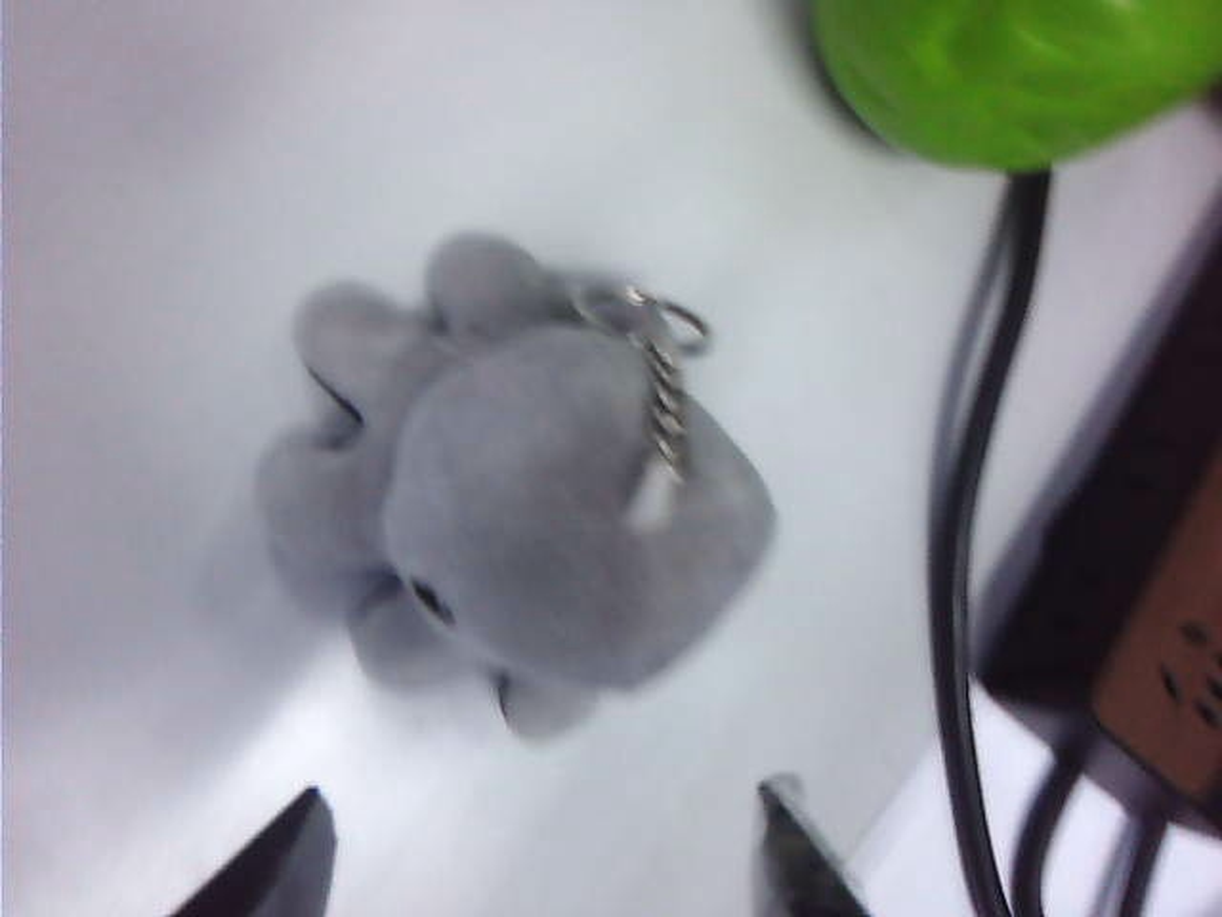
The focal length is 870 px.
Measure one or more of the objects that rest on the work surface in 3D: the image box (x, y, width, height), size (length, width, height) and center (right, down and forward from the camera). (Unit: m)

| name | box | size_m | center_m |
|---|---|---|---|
| gray plush keychain | [258, 235, 515, 501] | [0.085, 0.067, 0.060] | [-0.016, 0.003, 0.138] |

